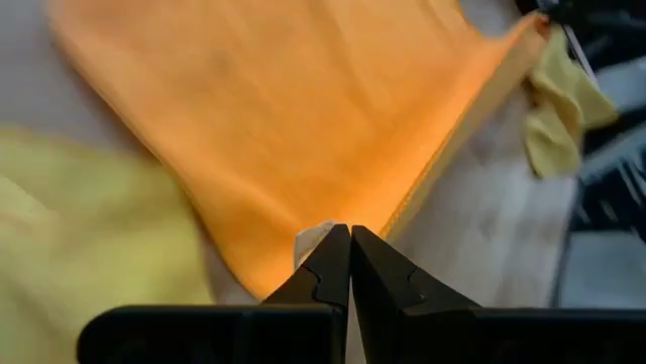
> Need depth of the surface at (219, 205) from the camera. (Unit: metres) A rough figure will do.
0.18
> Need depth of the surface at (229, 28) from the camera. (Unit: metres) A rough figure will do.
0.21
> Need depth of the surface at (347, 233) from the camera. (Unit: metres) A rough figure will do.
0.10
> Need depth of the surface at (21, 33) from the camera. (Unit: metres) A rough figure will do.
0.15
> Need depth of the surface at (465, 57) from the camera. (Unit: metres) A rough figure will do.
0.37
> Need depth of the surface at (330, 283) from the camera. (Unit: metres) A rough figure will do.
0.07
